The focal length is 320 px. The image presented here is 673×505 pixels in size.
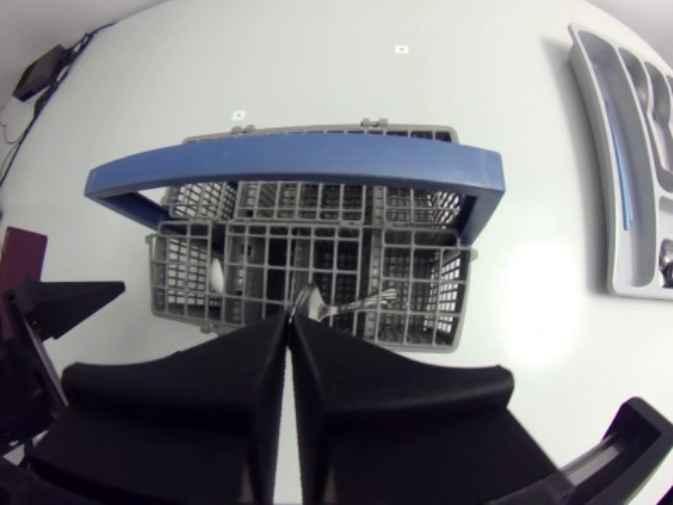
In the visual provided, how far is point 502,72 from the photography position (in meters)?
0.327

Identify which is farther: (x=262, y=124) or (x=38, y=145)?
(x=38, y=145)

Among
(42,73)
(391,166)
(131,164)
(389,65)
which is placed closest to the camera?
(391,166)

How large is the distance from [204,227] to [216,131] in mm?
219

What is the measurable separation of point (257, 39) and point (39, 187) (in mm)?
531

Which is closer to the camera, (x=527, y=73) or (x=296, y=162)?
(x=296, y=162)

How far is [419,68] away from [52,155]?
703 mm

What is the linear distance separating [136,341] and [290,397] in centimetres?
21.1

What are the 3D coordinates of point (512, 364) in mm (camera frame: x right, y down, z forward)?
(180, 112, 273)

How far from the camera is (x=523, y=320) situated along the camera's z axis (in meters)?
0.279

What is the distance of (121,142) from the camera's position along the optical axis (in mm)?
402

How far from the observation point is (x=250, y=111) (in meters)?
0.369

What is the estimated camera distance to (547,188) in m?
0.297

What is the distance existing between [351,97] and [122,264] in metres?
0.367

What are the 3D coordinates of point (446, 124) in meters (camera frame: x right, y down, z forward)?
(0.129, -0.142, 0.327)

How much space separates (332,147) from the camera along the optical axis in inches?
4.12

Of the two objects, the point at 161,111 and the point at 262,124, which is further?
the point at 161,111

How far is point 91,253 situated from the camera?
37.2 cm

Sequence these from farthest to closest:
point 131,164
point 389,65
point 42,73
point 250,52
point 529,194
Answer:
point 42,73
point 250,52
point 389,65
point 529,194
point 131,164

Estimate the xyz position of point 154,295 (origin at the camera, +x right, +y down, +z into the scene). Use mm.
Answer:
(-134, 34, 209)

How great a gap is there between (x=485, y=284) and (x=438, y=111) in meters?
0.198

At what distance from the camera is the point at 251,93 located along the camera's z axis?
374 mm

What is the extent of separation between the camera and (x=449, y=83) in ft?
1.101
